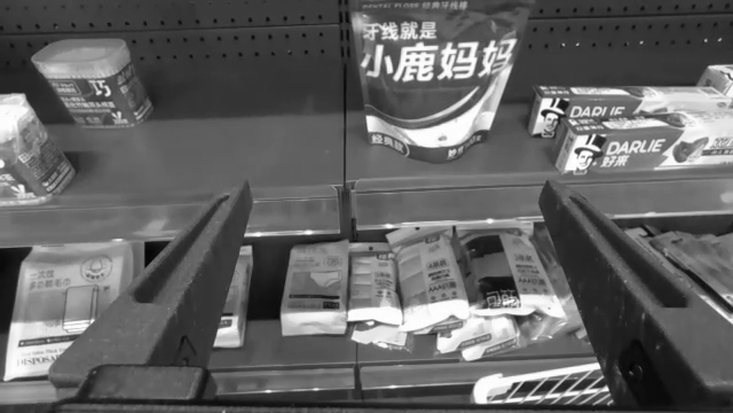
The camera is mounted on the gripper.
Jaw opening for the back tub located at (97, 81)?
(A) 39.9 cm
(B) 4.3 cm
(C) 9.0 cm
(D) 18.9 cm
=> (C)
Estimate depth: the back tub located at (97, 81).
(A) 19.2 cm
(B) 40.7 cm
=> (B)
